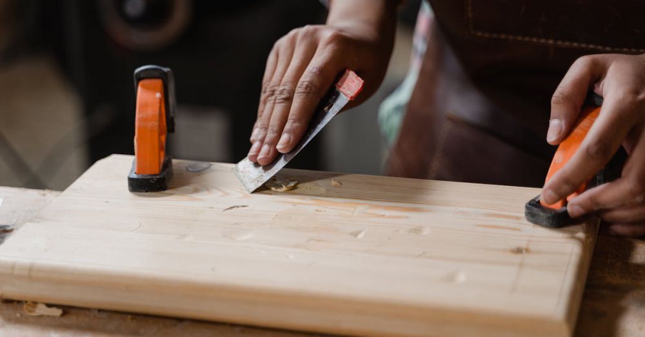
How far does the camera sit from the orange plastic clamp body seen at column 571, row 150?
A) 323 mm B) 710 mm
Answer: B
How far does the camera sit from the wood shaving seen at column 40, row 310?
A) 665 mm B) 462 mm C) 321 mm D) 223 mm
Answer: A
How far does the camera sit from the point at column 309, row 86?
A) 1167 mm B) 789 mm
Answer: B
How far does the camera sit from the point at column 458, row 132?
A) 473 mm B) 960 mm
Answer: B
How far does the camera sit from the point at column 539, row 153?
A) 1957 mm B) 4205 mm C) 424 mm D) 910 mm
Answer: D
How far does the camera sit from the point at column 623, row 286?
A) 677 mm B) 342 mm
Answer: A
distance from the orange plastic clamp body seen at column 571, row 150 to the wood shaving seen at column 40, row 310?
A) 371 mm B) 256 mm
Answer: A
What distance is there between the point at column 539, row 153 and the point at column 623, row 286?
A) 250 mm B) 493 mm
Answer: A
